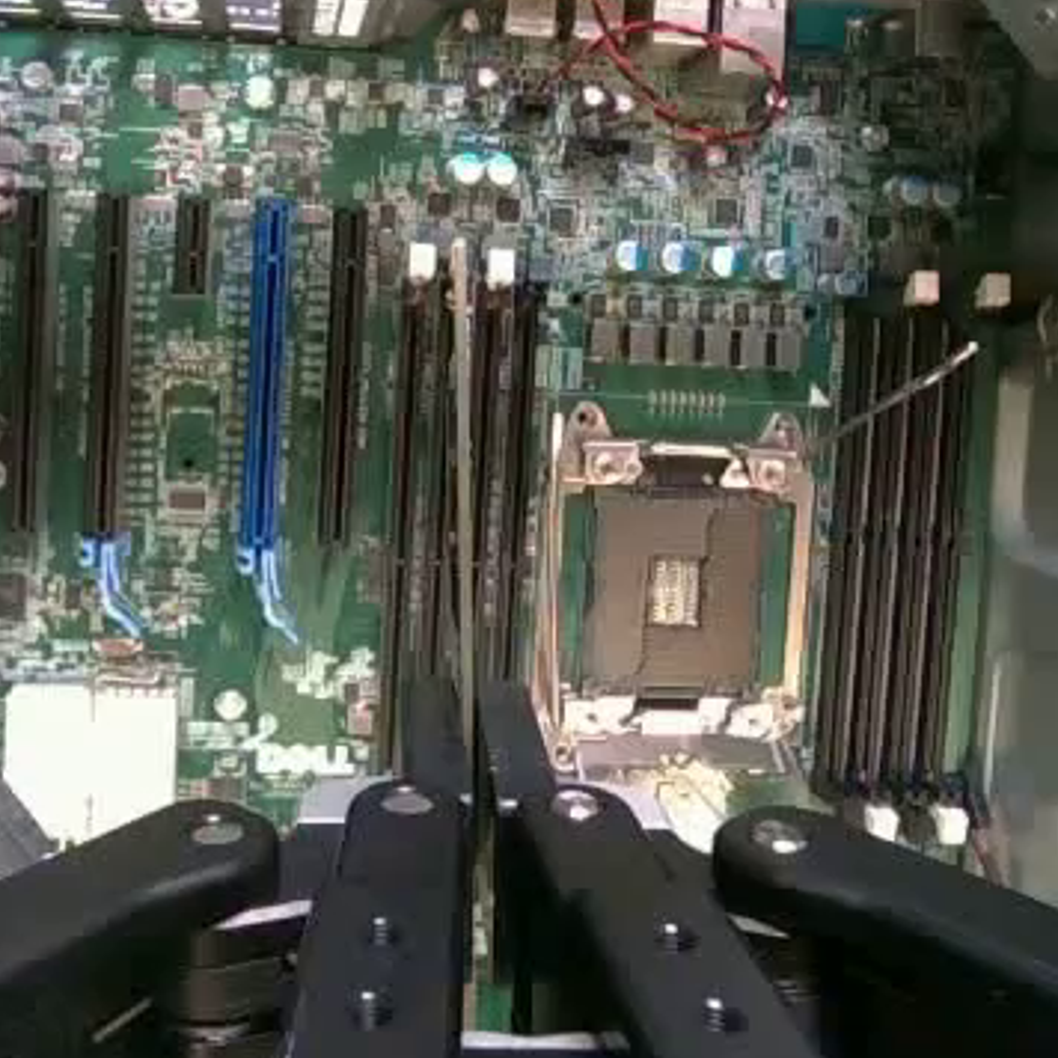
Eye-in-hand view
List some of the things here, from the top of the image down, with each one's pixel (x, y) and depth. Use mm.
1. blue expansion slot: [271, 221], 304 mm
2. black memory slot: [191, 245], 303 mm
3. black memory slot: [349, 251], 305 mm
4. black memory slot: [111, 271], 301 mm
5. black memory slot: [414, 307], 312 mm
6. black memory slot: [958, 393], 329 mm
7. black memory slot: [22, 441], 300 mm
8. black memory slot: [515, 488], 319 mm

